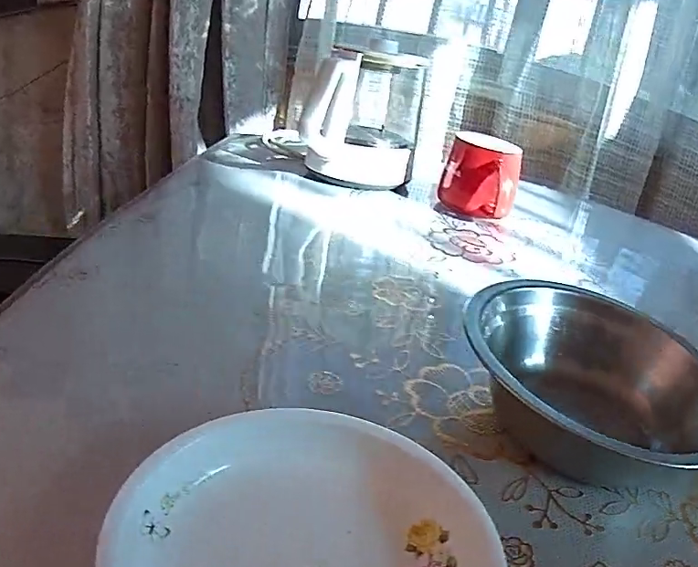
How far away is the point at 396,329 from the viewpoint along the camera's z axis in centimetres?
38.5

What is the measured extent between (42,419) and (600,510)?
0.992 ft

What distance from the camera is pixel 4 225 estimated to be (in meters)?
1.357

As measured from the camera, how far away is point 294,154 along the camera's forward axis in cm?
77.1

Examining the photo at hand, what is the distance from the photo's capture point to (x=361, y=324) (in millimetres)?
386

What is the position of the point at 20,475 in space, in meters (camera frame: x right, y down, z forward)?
(-0.163, 0.080, 0.228)

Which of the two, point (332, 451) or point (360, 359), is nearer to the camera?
point (332, 451)

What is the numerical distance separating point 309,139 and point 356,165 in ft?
0.229

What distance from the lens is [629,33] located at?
92.8cm

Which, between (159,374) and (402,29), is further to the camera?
(402,29)

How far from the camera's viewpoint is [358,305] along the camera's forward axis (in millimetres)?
410

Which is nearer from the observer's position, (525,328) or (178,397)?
(178,397)

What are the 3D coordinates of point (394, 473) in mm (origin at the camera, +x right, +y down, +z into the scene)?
(19, 82, 233)

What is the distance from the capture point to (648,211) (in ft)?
3.578

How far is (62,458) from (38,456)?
1.4cm

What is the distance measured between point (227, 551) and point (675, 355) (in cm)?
29.9

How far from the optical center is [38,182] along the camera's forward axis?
4.260 feet
